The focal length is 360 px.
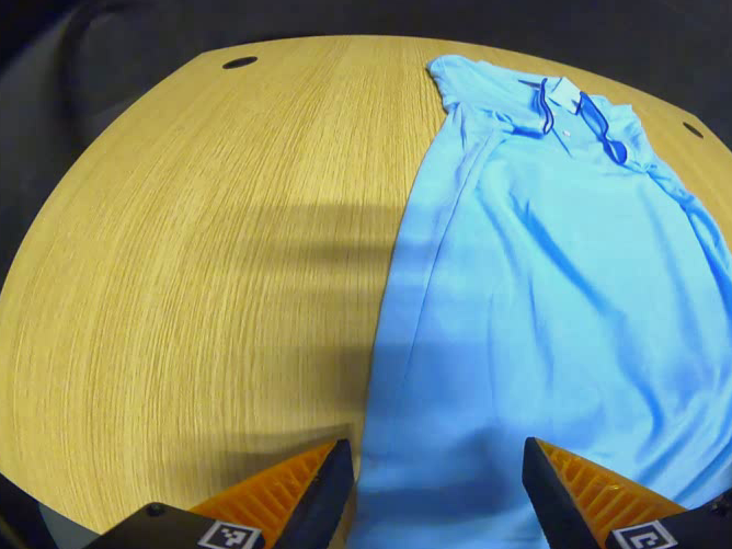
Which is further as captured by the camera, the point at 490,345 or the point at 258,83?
the point at 258,83

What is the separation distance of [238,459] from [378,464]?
7.4 centimetres

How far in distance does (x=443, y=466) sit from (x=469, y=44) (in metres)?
0.718

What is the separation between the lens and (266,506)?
0.087 metres

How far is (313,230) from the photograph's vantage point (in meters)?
0.229

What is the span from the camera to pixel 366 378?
0.571 feet

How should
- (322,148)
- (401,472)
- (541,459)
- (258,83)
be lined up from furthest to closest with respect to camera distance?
(258,83) > (322,148) > (401,472) > (541,459)

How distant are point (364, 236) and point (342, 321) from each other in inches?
2.66

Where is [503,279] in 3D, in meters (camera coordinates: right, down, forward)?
(0.083, 0.003, 0.202)

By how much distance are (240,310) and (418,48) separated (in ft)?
1.772

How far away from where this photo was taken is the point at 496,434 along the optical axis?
15.0 centimetres

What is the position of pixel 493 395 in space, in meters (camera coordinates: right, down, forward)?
(0.065, 0.071, 0.162)

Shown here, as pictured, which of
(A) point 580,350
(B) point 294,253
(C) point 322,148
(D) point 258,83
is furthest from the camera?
(D) point 258,83

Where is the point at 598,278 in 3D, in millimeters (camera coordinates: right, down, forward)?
(157, 0, 201)

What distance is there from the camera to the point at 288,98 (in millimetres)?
342

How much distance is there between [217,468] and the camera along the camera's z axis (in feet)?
0.481

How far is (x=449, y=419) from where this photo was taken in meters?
0.157

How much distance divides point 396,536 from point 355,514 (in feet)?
0.078

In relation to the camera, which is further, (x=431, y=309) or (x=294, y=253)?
(x=294, y=253)

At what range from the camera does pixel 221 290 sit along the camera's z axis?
0.204 meters

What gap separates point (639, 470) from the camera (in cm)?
12.5

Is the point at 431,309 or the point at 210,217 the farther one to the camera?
the point at 210,217
